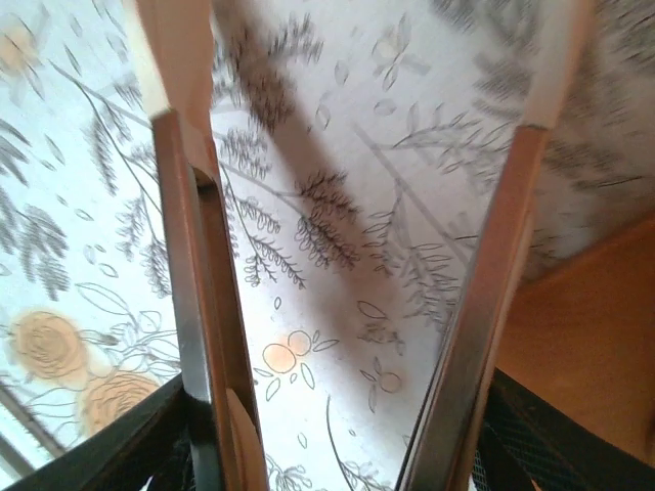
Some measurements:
**How distant is the surface at (445, 372) from the flowered cloth at (338, 257)? Round it.**
7 cm

**Let me know the depth of the flowered cloth at (338, 257). Round it.**
14 cm

**I'd like the distance from the camera to the surface at (170, 140). Round it.**
9 cm

